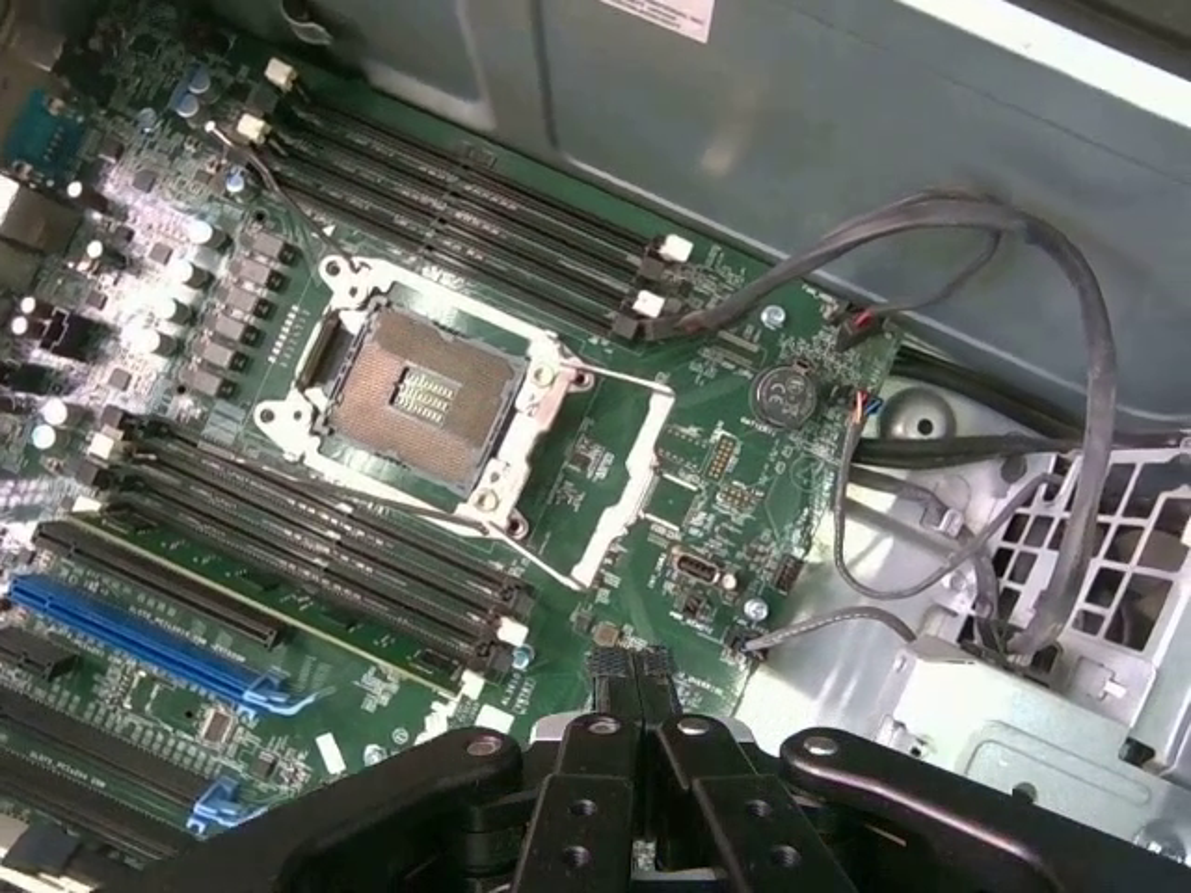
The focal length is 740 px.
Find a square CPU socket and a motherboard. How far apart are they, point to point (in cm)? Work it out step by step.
Square CPU socket: at (423, 395), depth ≈ 25.3 cm
Motherboard: at (354, 456), depth ≈ 25.3 cm
Gap in the image plane ≈ 3.2 cm
Depth gap = 25.3 - 25.3 = 0.0 cm
Straight-line distance = √(gap in the image plane² + depth gap²) = √(3.2² + 0.0²) = 3.2 cm
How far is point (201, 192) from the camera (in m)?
0.26
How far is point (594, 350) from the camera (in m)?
0.25
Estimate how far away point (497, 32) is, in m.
0.19
